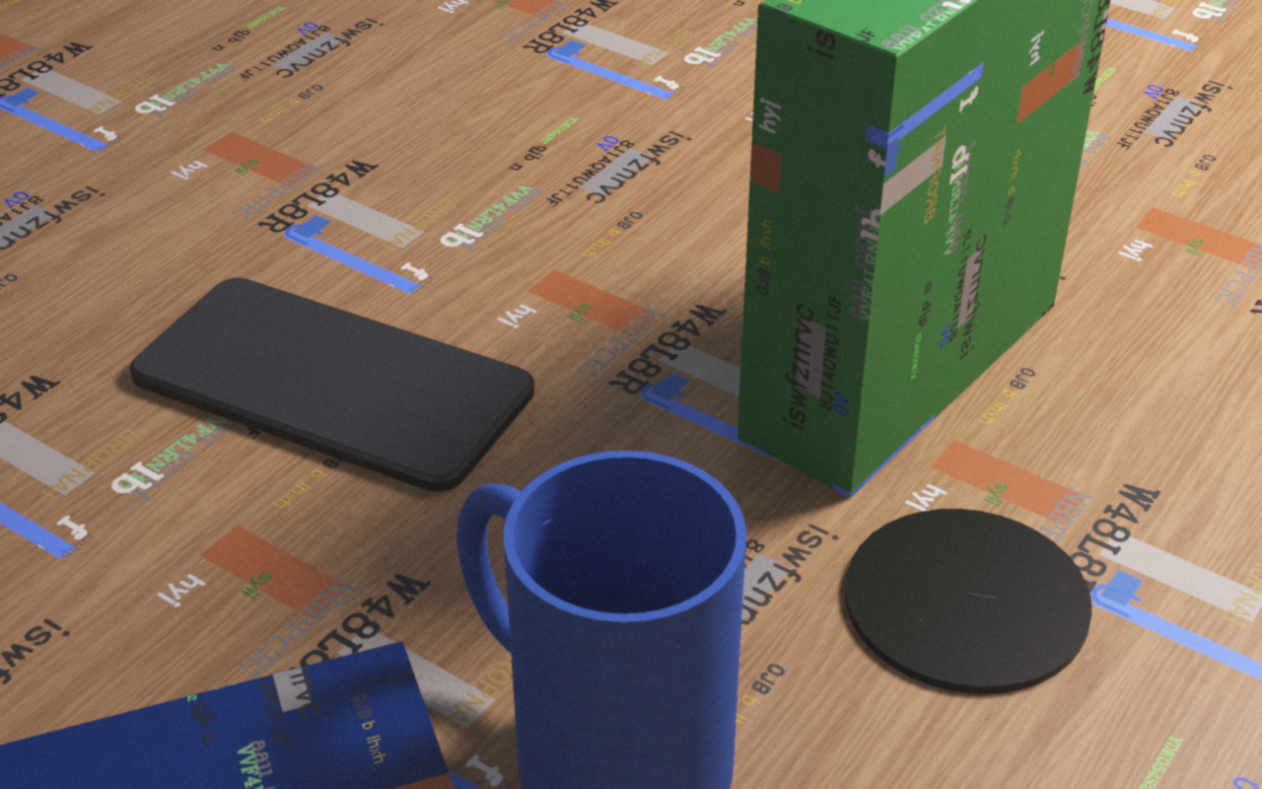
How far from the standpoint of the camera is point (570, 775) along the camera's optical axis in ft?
1.86

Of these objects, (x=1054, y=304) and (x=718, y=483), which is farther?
(x=1054, y=304)

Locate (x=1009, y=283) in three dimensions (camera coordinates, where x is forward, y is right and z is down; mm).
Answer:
(749, 154, -45)

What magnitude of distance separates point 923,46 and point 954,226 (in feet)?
0.33

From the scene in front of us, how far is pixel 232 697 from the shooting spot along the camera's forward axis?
24.38 inches

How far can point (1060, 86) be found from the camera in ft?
2.31

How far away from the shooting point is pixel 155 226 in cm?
85.2

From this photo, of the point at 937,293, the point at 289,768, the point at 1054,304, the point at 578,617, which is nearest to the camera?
the point at 578,617

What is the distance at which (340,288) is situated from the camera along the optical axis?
815 mm

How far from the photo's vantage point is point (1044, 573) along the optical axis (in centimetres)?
67.5

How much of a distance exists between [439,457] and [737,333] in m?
0.15

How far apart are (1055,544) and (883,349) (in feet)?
0.32

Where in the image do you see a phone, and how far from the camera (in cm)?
(336, 383), 75.2 cm

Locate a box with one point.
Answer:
[901, 211]

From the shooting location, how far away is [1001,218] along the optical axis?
0.71 metres

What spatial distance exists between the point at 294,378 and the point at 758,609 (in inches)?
8.73

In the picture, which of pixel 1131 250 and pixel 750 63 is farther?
pixel 750 63

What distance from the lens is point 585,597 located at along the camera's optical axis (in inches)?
23.81

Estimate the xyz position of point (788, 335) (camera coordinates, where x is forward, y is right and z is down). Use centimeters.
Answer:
(68.6, 5.9, -2.2)
